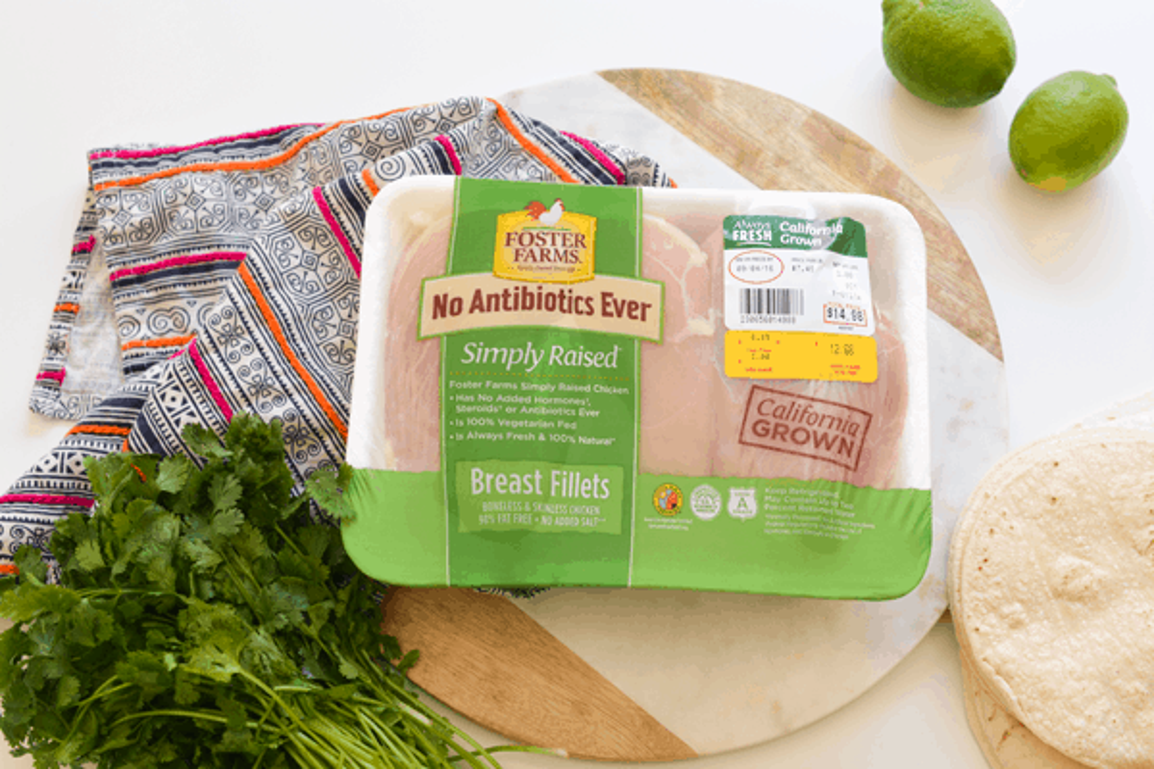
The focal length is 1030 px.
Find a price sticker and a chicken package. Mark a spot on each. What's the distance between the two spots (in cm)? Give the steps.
Price sticker: pixel (801, 356), depth ≈ 43.8 cm
Chicken package: pixel (643, 393), depth ≈ 44.2 cm
Offset across the image ≈ 6.8 cm
Depth offset = 44.2 - 43.8 = 0.4 cm
Total distance = sqrt(offset across the image^2 + depth offset^2) = sqrt(6.8^2 + 0.4^2) = 6.8 cm
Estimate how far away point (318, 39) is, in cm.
57.3
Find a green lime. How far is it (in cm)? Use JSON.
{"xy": [1068, 129], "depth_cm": 50.5}
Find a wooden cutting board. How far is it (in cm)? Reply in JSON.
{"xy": [576, 669], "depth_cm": 47.6}
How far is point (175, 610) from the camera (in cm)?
41.7
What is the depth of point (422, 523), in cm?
43.9
